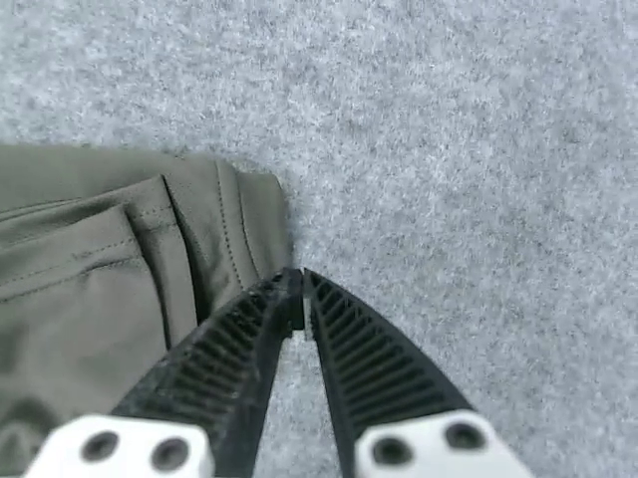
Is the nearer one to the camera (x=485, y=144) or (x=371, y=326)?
(x=371, y=326)

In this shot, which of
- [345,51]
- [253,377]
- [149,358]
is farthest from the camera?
[345,51]

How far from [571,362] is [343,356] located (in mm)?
169

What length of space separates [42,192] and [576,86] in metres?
0.241

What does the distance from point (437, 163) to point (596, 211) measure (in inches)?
3.38

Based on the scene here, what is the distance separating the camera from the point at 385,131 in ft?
0.657

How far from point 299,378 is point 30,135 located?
143 mm

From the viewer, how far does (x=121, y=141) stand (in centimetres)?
18.0

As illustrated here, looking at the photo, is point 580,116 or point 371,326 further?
point 580,116

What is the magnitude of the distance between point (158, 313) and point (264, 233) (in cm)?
5.0

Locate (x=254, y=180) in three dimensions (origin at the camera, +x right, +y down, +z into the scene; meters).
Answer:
(-0.024, -0.021, 0.185)

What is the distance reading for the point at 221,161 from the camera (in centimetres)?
18.0

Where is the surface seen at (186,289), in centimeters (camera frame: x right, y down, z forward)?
(-4.9, 2.2, 17.4)

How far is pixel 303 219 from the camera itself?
0.192 meters

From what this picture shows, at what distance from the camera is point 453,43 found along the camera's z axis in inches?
8.18

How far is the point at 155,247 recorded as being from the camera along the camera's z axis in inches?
6.86

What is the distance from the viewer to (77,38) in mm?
178

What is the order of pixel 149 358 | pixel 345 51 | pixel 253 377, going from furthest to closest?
1. pixel 345 51
2. pixel 149 358
3. pixel 253 377

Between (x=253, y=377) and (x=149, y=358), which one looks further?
(x=149, y=358)

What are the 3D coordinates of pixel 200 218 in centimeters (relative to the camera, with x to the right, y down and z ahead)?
(-4.4, -0.5, 17.7)

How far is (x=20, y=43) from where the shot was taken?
17.5 centimetres

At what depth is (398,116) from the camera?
0.662ft

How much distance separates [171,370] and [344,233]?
11.4 centimetres
